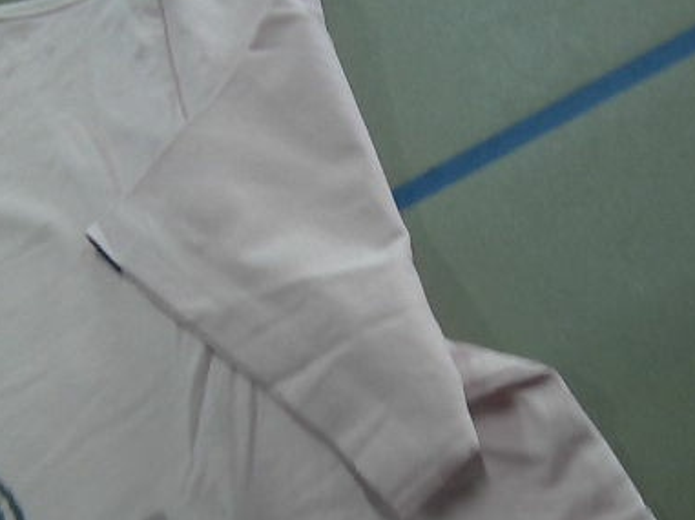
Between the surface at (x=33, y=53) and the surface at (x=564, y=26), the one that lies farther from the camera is the surface at (x=33, y=53).
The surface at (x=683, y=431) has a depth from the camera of 25.2 cm.
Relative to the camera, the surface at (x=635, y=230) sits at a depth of 28.2 cm.
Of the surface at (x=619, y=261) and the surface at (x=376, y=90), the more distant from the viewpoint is the surface at (x=376, y=90).
